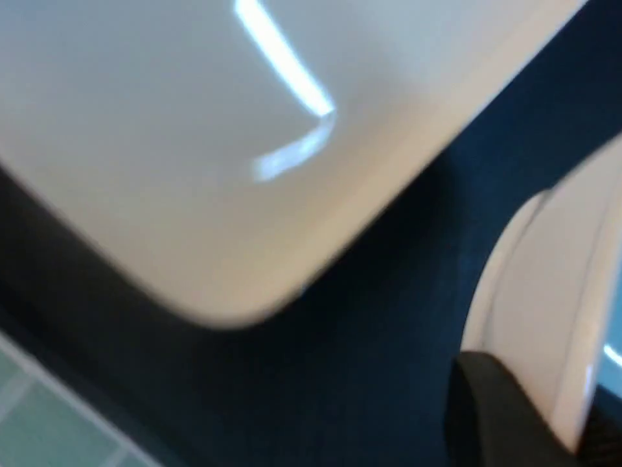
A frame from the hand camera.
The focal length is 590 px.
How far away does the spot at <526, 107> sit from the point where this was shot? About 25.1 cm
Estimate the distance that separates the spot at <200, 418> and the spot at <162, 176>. About 10.0 cm
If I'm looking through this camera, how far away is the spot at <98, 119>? About 20.0 cm
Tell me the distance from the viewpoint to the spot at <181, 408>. About 23.4 cm
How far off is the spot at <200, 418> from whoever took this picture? About 23.6 cm
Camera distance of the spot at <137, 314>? About 22.4 cm
